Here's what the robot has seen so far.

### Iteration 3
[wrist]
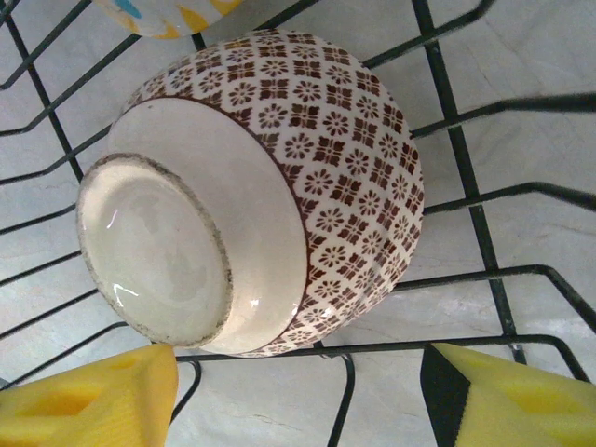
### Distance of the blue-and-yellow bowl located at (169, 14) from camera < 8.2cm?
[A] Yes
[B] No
B

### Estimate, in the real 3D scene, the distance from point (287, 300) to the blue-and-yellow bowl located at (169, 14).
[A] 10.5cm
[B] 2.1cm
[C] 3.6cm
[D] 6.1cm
A

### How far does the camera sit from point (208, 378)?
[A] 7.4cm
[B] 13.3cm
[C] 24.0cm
C


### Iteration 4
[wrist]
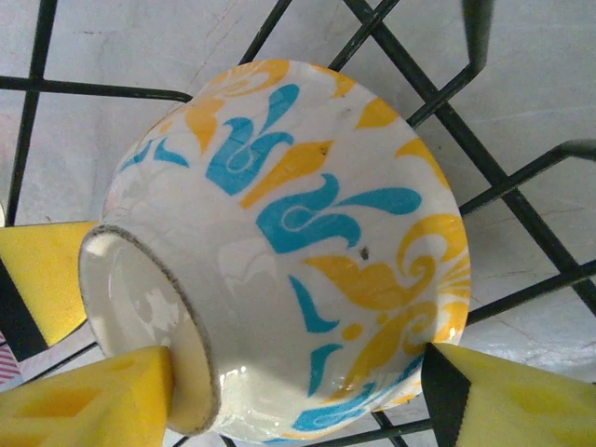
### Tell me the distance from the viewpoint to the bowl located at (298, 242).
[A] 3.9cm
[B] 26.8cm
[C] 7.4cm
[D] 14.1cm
C

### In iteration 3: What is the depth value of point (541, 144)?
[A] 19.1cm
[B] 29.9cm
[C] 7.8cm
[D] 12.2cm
D

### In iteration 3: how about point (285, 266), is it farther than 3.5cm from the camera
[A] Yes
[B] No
A

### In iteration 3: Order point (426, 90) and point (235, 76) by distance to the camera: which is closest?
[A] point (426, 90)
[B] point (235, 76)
B

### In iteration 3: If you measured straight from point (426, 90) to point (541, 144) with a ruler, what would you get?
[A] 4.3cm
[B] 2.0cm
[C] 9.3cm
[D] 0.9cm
A

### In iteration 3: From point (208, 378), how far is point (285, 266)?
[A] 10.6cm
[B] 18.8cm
B

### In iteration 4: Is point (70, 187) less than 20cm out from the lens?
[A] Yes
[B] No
B

